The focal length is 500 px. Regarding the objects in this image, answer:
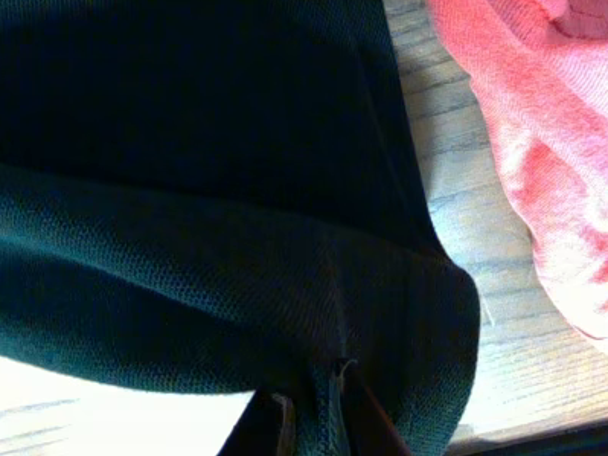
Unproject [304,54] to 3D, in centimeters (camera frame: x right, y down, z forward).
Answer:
(0.0, -4.3, 12.1)

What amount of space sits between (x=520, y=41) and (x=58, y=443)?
25.7 centimetres

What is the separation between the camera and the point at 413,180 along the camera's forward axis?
0.14 m

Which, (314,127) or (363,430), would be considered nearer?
(363,430)

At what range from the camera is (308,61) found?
0.12 meters

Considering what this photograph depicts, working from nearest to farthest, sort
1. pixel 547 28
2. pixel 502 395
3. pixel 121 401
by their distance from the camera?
pixel 547 28 → pixel 121 401 → pixel 502 395

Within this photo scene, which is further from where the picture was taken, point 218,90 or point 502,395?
point 502,395

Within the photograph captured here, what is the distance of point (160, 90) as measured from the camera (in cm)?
12.4

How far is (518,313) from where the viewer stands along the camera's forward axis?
205mm

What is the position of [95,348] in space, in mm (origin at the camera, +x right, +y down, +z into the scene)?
(-57, 33, 136)

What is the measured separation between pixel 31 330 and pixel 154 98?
0.250 ft

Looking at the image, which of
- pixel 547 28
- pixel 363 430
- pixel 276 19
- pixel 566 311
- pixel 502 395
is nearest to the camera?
pixel 363 430

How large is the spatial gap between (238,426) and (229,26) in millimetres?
89

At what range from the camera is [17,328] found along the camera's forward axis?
144mm

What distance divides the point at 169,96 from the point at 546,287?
13.8cm

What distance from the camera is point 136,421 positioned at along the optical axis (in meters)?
0.23

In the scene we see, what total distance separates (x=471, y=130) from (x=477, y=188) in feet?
0.07

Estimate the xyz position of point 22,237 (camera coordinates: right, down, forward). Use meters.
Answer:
(-0.073, 0.002, 0.128)

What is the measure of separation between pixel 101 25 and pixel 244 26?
33mm

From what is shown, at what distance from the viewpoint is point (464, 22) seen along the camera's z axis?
0.10m

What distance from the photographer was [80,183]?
0.431 ft

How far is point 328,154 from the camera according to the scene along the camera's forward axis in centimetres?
13.5
